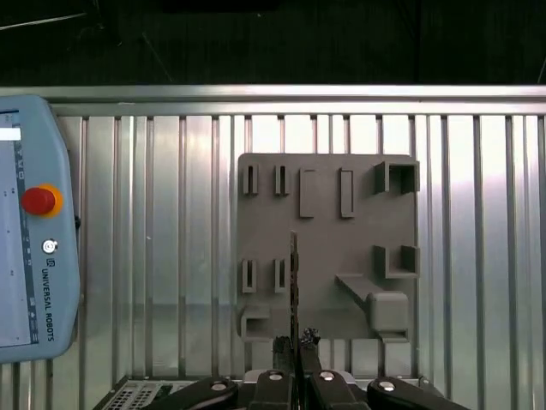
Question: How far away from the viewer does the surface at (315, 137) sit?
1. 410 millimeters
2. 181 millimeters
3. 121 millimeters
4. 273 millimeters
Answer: 1

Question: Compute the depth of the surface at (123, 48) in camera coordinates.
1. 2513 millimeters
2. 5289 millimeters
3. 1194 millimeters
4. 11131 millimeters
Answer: 3

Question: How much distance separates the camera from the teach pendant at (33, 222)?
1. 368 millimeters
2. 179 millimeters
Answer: 1

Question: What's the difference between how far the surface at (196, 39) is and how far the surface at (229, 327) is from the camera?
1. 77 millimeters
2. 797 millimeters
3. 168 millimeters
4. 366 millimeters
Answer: 2

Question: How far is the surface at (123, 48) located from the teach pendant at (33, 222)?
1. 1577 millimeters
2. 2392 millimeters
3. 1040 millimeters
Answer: 3

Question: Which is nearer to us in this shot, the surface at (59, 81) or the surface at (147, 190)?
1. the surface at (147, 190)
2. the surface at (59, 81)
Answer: 1

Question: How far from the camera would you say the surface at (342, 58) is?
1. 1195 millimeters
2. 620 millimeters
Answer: 1

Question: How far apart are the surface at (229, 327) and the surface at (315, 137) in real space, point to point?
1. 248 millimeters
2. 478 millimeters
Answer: 1

